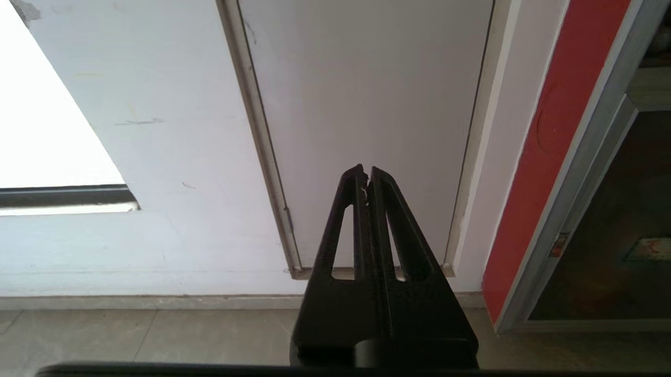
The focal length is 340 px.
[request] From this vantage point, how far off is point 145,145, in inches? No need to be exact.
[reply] 34
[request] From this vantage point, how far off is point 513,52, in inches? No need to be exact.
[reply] 27
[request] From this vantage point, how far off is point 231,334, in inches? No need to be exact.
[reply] 50
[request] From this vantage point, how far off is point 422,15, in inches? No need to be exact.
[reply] 27
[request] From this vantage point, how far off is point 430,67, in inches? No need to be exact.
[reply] 29
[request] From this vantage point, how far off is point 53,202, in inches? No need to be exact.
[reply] 42
